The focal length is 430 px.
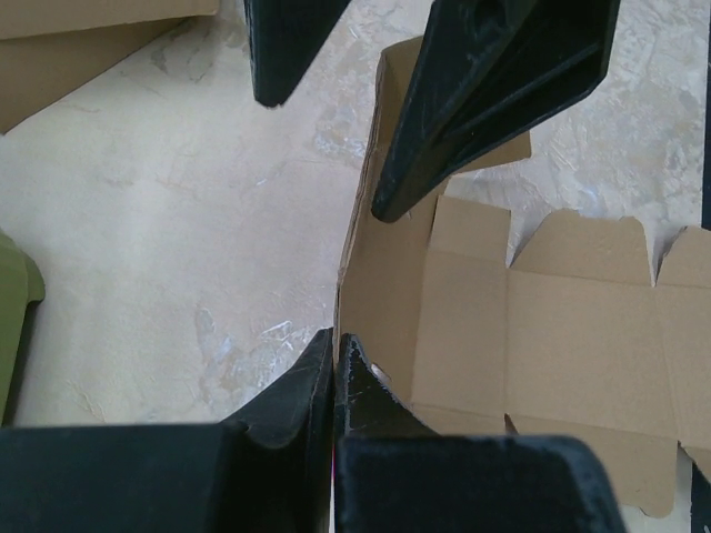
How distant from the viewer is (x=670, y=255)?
0.972 ft

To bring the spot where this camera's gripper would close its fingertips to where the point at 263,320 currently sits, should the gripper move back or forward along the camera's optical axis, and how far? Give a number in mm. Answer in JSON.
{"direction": "forward", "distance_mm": 156}

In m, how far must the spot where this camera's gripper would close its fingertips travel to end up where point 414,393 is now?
0.137

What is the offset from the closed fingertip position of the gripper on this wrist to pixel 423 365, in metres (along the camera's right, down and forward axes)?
(0.047, 0.036, 0.126)

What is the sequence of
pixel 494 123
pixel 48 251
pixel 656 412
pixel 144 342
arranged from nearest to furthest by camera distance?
1. pixel 494 123
2. pixel 656 412
3. pixel 144 342
4. pixel 48 251

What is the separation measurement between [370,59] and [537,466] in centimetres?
38.4

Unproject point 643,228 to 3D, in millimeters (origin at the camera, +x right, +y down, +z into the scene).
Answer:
(197, -29, 300)

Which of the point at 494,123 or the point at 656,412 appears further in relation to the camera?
the point at 656,412

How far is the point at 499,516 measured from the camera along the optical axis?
0.030 meters

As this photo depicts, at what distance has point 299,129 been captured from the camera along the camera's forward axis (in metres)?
0.348

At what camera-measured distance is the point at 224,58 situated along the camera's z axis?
0.373 m

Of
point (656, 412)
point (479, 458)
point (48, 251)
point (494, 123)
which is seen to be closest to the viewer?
point (479, 458)

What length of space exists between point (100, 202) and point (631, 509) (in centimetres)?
42.6

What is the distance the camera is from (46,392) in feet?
0.975

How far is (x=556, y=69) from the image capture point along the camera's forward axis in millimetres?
115

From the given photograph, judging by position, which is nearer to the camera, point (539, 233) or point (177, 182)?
point (539, 233)

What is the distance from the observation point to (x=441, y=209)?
309mm

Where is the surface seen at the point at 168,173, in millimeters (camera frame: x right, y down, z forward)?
(-155, -77, 342)

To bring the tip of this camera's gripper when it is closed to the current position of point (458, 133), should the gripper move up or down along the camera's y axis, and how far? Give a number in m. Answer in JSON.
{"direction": "up", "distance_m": 0.065}

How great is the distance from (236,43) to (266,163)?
0.125 metres

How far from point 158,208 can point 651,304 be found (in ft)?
1.187

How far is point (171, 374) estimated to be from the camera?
0.972 ft

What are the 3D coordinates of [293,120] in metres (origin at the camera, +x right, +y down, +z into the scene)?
(-0.056, -0.121, 0.350)

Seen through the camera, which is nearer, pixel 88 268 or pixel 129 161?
pixel 88 268

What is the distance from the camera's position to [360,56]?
1.199ft

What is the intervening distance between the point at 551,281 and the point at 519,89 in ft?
0.667

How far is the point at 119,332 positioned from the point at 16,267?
7.8 cm
